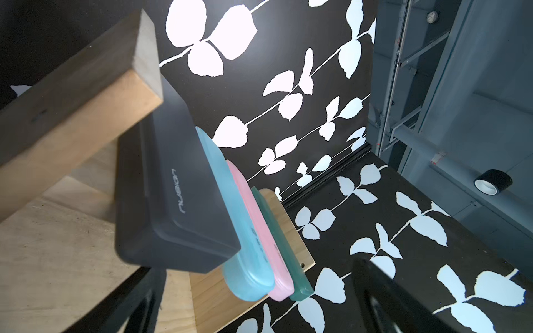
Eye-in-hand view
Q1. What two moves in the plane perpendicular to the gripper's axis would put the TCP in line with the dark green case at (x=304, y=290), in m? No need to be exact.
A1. Right 0.06 metres, then down 0.19 metres.

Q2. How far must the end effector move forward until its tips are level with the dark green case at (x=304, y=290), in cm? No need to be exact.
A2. 10 centimetres.

